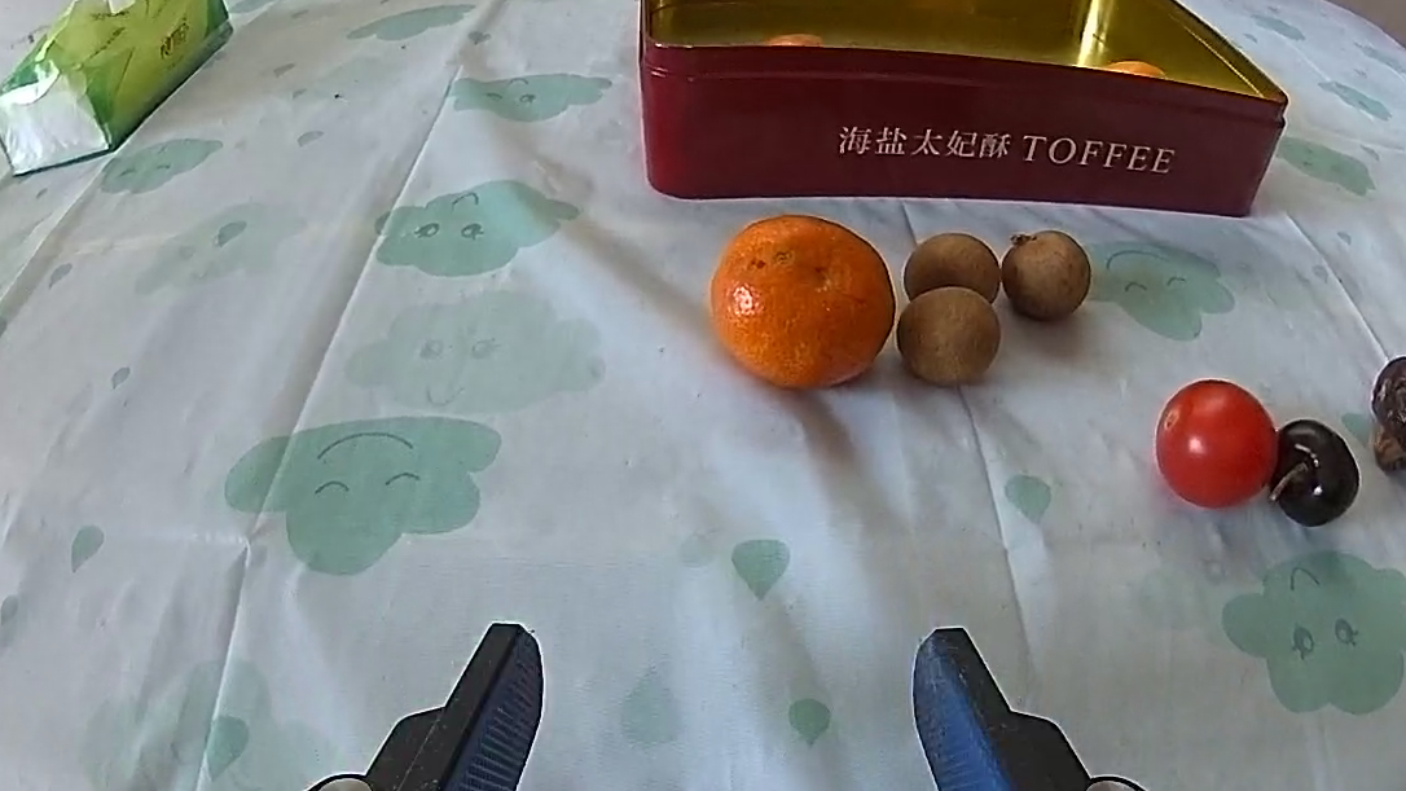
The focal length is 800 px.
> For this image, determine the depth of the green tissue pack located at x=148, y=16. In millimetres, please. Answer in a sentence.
The z-distance from the camera to the green tissue pack located at x=148, y=16 is 300 millimetres.
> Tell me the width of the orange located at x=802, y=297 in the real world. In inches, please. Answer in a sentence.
A grasp on the orange located at x=802, y=297 requires a jaw opening of about 1.6 inches.
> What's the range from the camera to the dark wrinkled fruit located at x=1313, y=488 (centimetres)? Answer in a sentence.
The distance from the camera to the dark wrinkled fruit located at x=1313, y=488 is 15.4 centimetres.
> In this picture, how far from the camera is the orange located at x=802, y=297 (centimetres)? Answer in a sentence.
From where the picture was taken, the orange located at x=802, y=297 is about 17.0 centimetres away.
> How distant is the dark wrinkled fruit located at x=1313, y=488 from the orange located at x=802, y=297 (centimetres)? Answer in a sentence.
The straight-line distance between the orange located at x=802, y=297 and the dark wrinkled fruit located at x=1313, y=488 is 13.3 centimetres.
